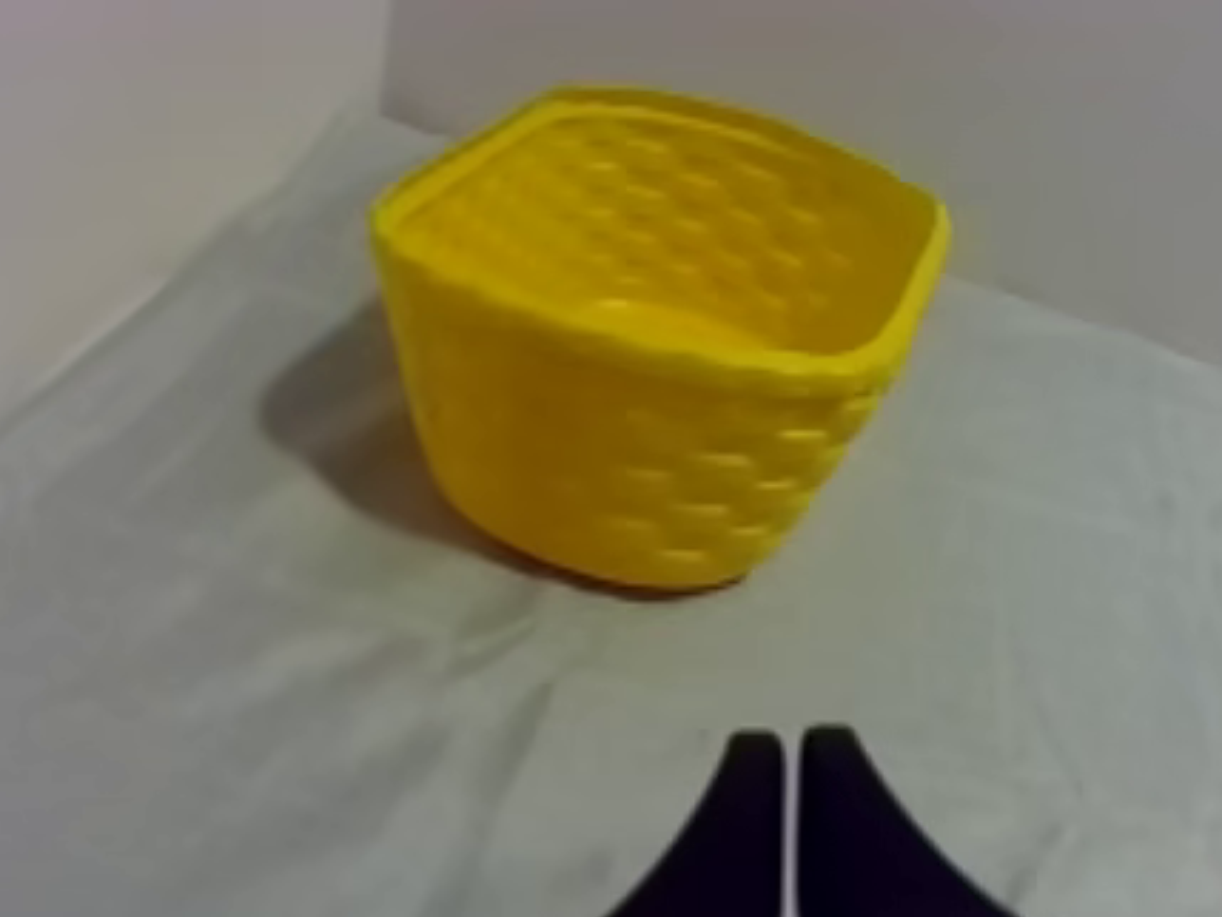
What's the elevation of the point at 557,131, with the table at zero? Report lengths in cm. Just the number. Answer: 9.7
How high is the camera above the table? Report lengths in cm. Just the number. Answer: 27.9
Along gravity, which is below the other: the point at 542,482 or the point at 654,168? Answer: point at 542,482
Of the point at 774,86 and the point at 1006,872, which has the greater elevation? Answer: point at 774,86
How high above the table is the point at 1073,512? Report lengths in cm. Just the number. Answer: 0.0
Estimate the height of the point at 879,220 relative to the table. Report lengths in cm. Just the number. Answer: 8.9
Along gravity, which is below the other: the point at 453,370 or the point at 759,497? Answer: point at 759,497
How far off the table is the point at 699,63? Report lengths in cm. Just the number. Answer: 8.9
